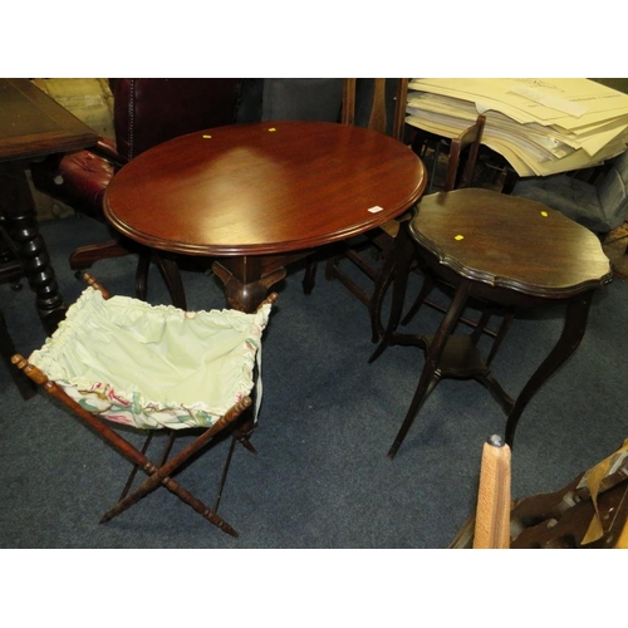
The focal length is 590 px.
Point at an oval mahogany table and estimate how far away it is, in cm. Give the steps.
Pixel: (263, 195)
Opposite edges: (107, 215), (423, 175)
Span in pixels = √((423 − 107)² + (215 − 175)²) = 319 px
Actual span ≈ 69.5 cm
Distance from the camera = focal length × actual span / span in pixels = 590 × 69.5 / 319 = 128.5 cm
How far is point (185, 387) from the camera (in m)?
1.222
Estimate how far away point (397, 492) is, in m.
1.440
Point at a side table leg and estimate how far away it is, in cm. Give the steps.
Pixel: (553, 358)
Opposite edges: (506, 442), (592, 290)
Span in pixels = √((592 − 506)² + (442 − 290)²) = 175 px
Actual span ≈ 39.0 cm
Distance from the camera = focal length × actual span / span in pixels = 590 × 39.0 / 175 = 131.5 cm
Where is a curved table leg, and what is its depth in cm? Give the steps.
Pixel: (432, 362)
Opposite edges: (392, 457), (467, 281)
Span in pixels = √((467 − 392)² + (457 − 281)²) = 191 px
Actual span ≈ 44.5 cm
Distance from the camera = focal length × actual span / span in pixels = 590 × 44.5 / 191 = 137.5 cm
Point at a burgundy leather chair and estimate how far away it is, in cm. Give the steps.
Pixel: (135, 136)
Opposite edges: (72, 266), (185, 81)
Span in pixels = √((185 − 72)² + (266 − 81)²) = 217 px
Actual span ≈ 62.4 cm
Distance from the camera = focal length × actual span / span in pixels = 590 × 62.4 / 217 = 169.7 cm
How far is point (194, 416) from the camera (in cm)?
104.5
